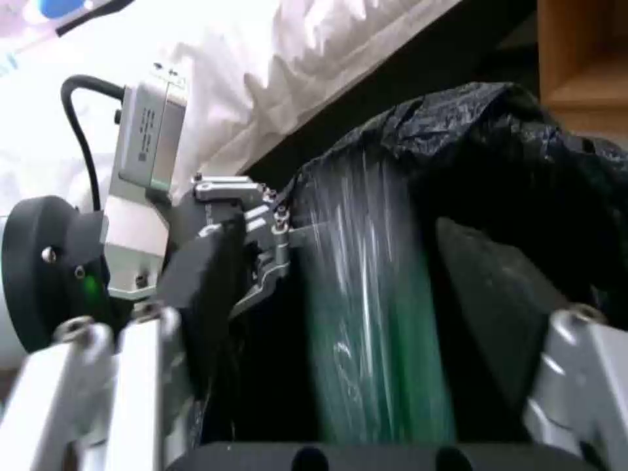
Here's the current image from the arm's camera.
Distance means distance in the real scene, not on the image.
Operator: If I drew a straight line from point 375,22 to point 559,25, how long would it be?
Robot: Straight-line distance, point 375,22 to point 559,25: 53.3cm.
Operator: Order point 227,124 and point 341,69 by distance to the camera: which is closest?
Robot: Comparing how far point 227,124 and point 341,69 are from the camera, the nearer is point 227,124.
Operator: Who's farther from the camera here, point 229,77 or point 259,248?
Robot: For point 229,77 versus point 259,248, the deeper object is point 229,77.
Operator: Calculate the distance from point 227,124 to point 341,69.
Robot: As the crow flies, point 227,124 to point 341,69 is 22.8cm.
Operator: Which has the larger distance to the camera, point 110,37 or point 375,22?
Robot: Measured from the camera, the farther of point 110,37 and point 375,22 is point 375,22.
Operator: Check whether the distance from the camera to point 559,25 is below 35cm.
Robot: No
